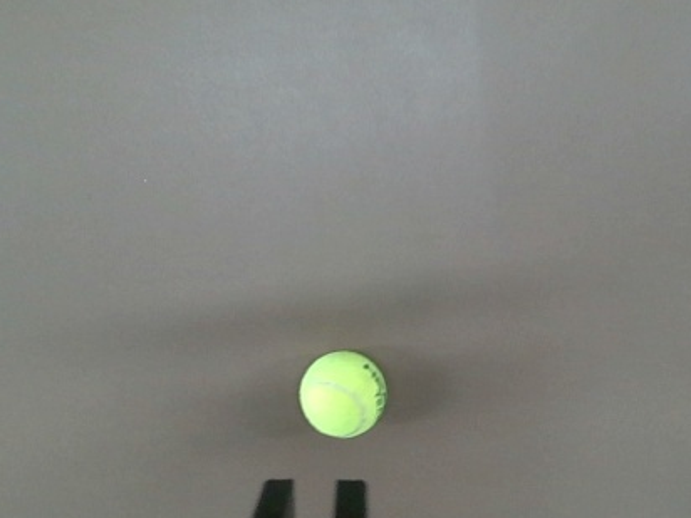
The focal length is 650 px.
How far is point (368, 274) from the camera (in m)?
0.521
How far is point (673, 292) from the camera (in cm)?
52.2
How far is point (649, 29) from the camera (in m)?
0.484
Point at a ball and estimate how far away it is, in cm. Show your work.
Location: (344, 396)
Opposite edges: (299, 394), (386, 394)
Apparent span = 386 - 299 = 87 px
Actual span: about 6.8 cm
Distance = focal length * actual span / apparent span = 650 * 6.8 / 87 = 50.8 cm
